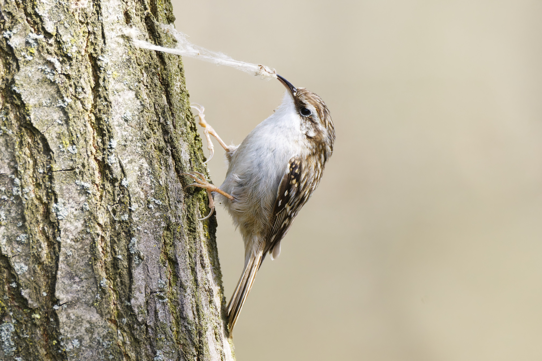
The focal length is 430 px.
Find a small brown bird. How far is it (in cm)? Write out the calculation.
Pixel: (270, 177)
Endpoints: (229, 330), (303, 88)
Size in the image = sqrt((303 - 229)**2 + (330 - 88)**2) = 253 px
Real size ~ 11.7 cm
Depth = focal length * real size / size in the image = 430 * 11.7 / 253 = 19.9 cm
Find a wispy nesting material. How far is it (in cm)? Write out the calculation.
Pixel: (199, 52)
Endpoints: (122, 29), (275, 74)
Size in the image = sqrt((275 - 122)**2 + (74 - 29)**2) = 159 px
Real size ~ 6.2 cm
Depth = focal length * real size / size in the image = 430 * 6.2 / 159 = 16.8 cm
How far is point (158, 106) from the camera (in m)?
0.152
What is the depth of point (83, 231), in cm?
13.2
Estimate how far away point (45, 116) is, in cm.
12.9
